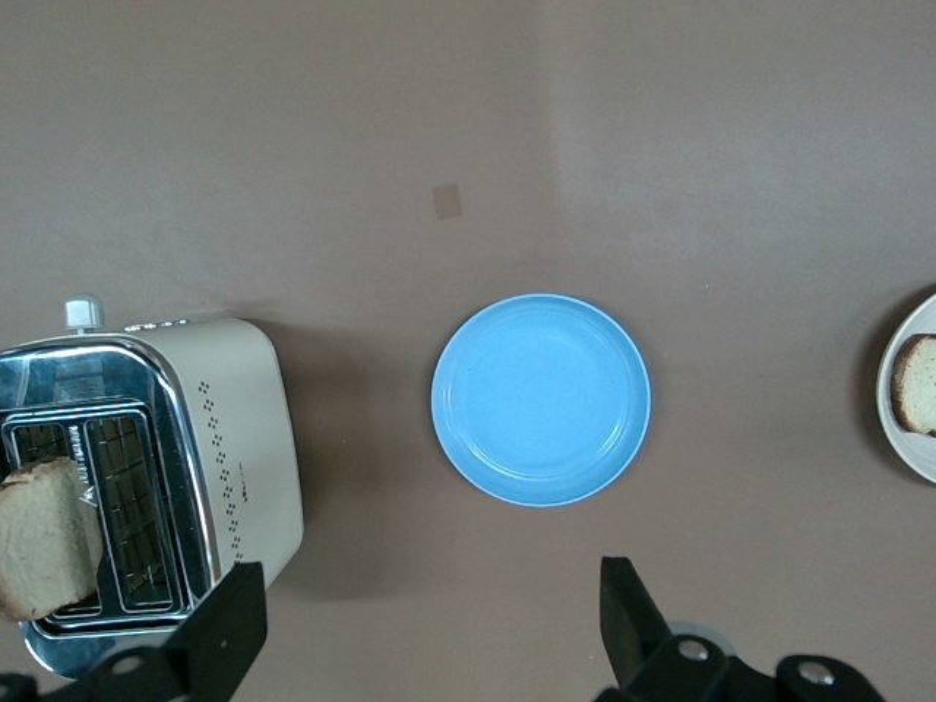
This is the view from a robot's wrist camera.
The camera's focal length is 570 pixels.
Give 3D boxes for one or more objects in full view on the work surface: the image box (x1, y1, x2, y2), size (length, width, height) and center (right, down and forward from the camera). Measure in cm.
blue plate: [431, 294, 651, 506], [19.6, 19.3, 1.7], [6.7, 4.6, 53.0] cm

